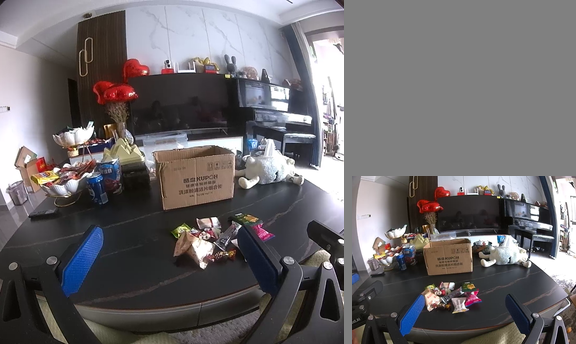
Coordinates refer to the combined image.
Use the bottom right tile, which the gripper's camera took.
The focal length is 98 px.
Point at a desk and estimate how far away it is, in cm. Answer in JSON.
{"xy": [519, 282], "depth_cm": 39.6}
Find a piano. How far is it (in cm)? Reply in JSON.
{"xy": [527, 214], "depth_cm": 156.2}
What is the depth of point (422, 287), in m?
0.409
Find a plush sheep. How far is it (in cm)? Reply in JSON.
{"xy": [506, 255], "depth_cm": 52.5}
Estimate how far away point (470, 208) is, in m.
1.622
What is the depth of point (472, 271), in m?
0.518
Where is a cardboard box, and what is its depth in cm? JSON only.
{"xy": [450, 257], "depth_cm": 45.7}
